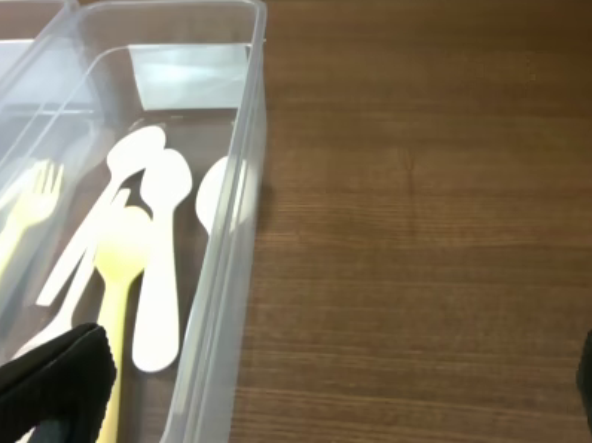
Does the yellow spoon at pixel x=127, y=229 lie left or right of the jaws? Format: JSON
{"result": "left"}
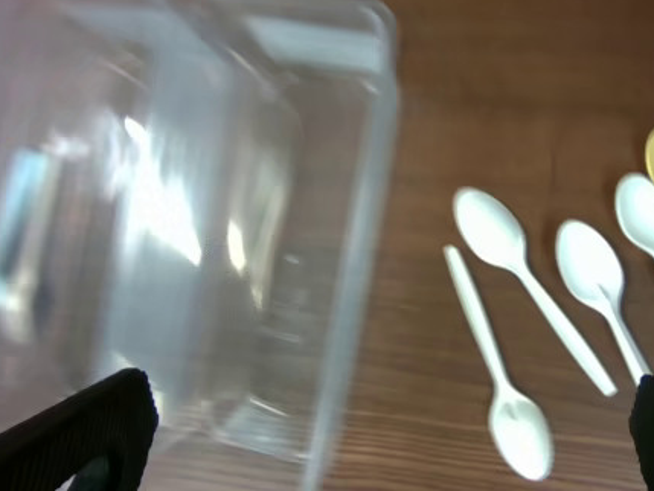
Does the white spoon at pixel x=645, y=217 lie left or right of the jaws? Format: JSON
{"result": "right"}
